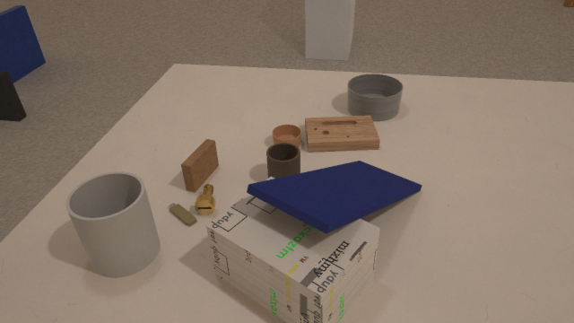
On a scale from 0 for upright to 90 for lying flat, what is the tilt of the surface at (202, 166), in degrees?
0
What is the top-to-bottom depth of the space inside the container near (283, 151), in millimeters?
35
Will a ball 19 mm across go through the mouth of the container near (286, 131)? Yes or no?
Yes
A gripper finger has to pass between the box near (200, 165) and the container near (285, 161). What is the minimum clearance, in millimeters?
72
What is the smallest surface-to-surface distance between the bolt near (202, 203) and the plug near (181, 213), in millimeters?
6
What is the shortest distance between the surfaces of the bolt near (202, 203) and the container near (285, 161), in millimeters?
67
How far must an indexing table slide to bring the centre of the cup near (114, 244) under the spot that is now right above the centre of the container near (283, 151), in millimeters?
200
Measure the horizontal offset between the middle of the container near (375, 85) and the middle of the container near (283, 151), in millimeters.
224
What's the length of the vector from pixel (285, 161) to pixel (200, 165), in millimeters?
106
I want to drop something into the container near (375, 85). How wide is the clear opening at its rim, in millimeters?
80
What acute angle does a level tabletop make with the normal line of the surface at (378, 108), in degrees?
2
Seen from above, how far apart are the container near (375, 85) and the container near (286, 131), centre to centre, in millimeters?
165
